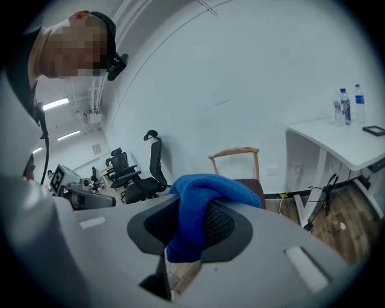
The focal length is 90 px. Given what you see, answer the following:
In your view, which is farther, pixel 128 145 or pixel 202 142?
pixel 128 145

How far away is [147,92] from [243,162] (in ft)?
5.053

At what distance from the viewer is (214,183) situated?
0.086 meters

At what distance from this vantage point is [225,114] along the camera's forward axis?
0.734 metres

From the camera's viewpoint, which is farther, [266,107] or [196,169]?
[196,169]

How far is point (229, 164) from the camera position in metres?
0.898

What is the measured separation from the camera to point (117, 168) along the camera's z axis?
1.950m

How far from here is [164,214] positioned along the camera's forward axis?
6.8 cm

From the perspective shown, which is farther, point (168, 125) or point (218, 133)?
point (168, 125)

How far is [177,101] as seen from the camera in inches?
36.75

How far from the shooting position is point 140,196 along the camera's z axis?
0.918 metres

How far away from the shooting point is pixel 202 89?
29.58 inches

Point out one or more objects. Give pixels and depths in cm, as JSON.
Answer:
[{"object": "cloth", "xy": [202, 205], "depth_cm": 8.3}]

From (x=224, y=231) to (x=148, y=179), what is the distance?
146.4 cm

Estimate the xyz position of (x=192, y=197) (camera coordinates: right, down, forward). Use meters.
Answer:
(0.000, 0.044, 0.085)

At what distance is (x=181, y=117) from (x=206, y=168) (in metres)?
0.674

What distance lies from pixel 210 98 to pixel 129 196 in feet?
4.454

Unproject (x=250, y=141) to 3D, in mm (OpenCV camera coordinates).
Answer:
(504, -96, 702)
